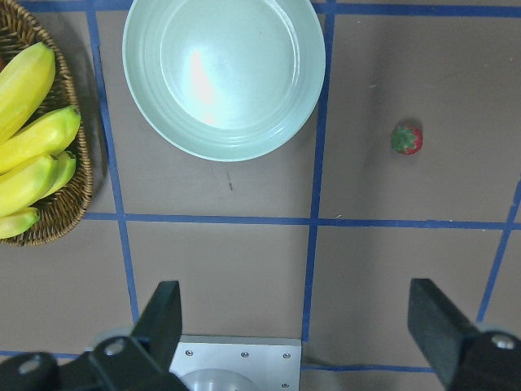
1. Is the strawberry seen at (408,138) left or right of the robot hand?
For the strawberry seen at (408,138), it's right.
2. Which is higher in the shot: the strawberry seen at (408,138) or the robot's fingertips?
The strawberry seen at (408,138) is higher in the shot.
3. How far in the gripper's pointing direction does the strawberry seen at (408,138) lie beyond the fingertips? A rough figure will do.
The strawberry seen at (408,138) is 0.25 meters ahead.
